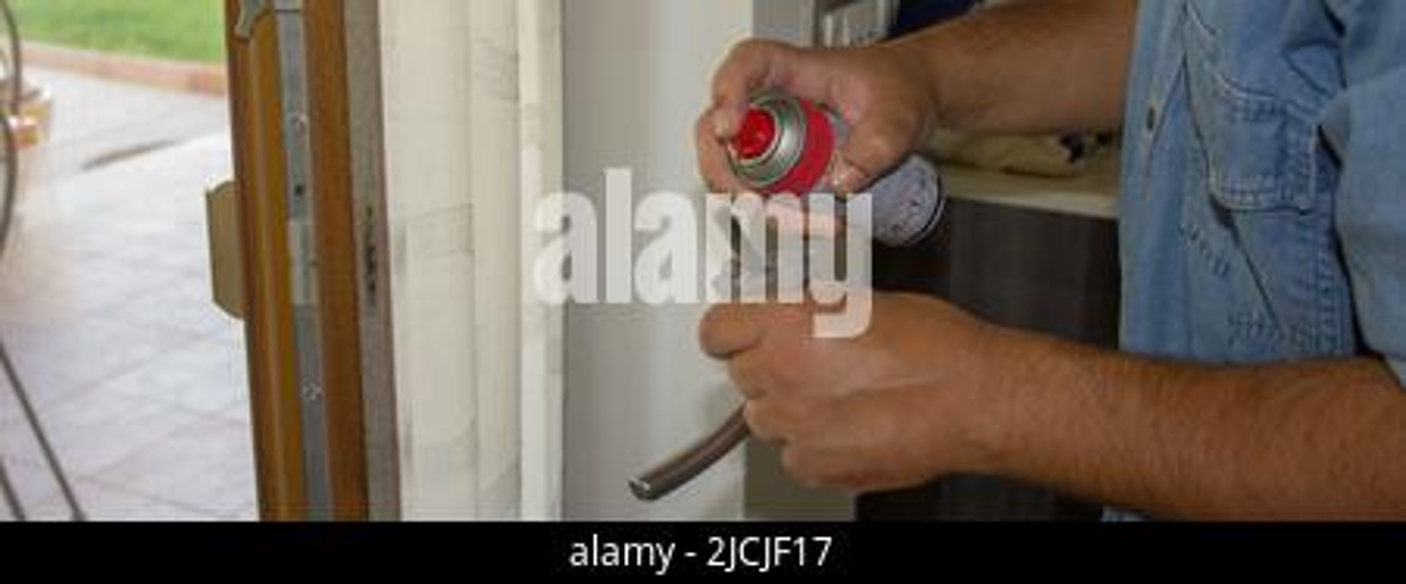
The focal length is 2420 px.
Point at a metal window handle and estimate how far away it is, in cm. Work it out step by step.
Location: (692, 460)
Endpoints: (638, 498), (745, 426)
Apparent size = √((745 − 638)² + (498 − 426)²) = 129 px
Actual size ≈ 6.5 cm
Distance from the camera = focal length × actual size ÷ apparent size = 2420 × 6.5 ÷ 129 = 121.9 cm
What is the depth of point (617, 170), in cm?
169.2
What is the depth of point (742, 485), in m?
1.79
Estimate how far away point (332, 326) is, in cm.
143.1
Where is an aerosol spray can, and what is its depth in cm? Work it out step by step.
Location: (810, 163)
Endpoints: (745, 126), (942, 217)
Apparent size = √((942 − 745)² + (217 − 126)²) = 217 px
Actual size ≈ 11.1 cm
Distance from the camera = focal length × actual size ÷ apparent size = 2420 × 11.1 ÷ 217 = 123.8 cm
